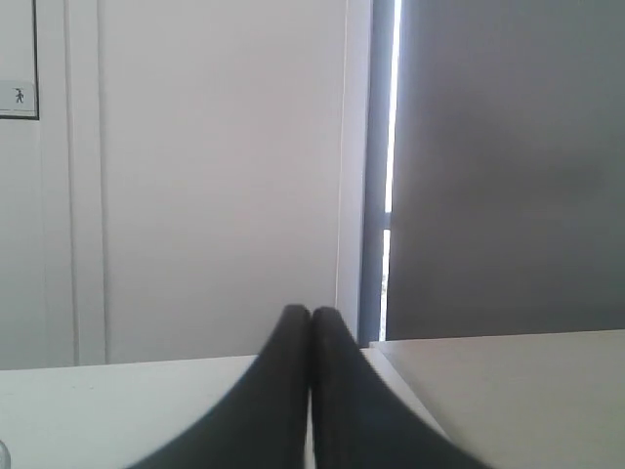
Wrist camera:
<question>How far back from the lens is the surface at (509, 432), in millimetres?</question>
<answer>564 mm</answer>
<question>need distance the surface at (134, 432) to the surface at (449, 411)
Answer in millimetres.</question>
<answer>379 mm</answer>
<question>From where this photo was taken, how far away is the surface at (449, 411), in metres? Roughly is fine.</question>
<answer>0.61 m</answer>
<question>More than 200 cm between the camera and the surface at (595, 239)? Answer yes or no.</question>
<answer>no</answer>
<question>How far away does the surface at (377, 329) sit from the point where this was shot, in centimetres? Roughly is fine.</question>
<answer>97 cm</answer>
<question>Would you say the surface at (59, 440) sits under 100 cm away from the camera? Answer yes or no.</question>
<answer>yes</answer>
